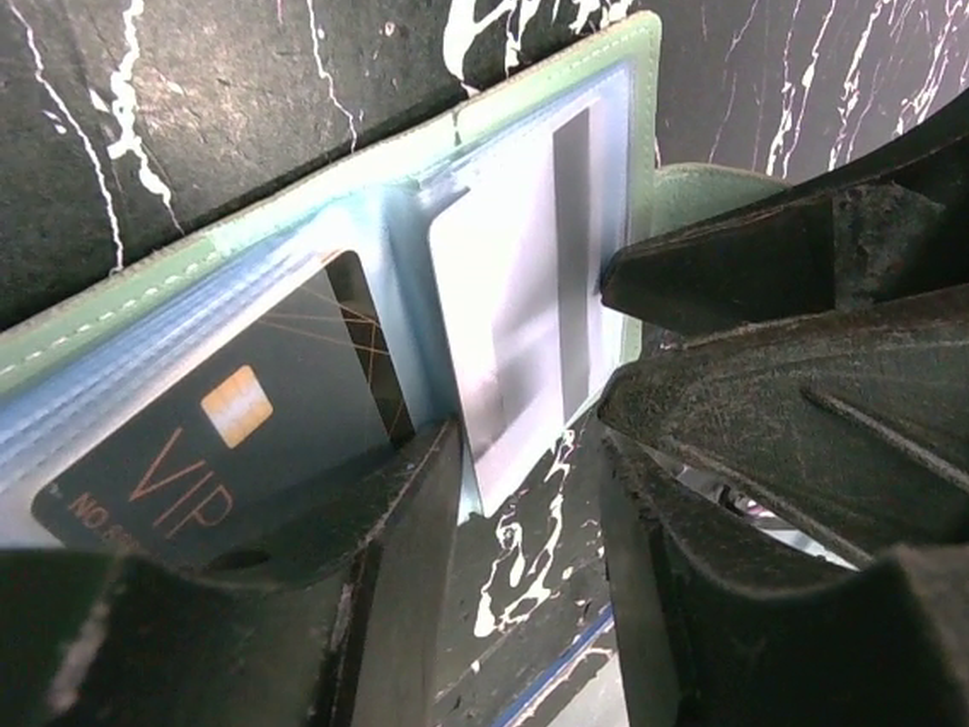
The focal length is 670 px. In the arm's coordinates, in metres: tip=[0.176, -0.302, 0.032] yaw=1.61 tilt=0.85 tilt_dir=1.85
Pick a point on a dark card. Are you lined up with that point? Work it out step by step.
Dark card: pixel (297, 400)
Spot straight below the gripper: (505, 424)
Offset right in the image ≈ -0.045 m
Offset up in the image ≈ 0.039 m
Image right, in the arm's axes = (cos(yaw), sin(yaw)) = (cos(1.61), sin(1.61)) = (-0.039, 0.999)
Image up, in the arm's axes = (-sin(yaw), cos(yaw)) = (-0.999, -0.039)
Move = offset right × image right + offset up × image up = -0.045 × (-0.039, 0.999) + 0.039 × (-0.999, -0.039) = (-0.037, -0.046) m
New position = tip + move = (0.176, -0.302) + (-0.037, -0.046) = (0.139, -0.348) m
Distance to move = √((-0.037)² + (-0.046)²) = 0.059 m
Lined up (within 0.02 m)? 0.059 ≥ 0.02, so no
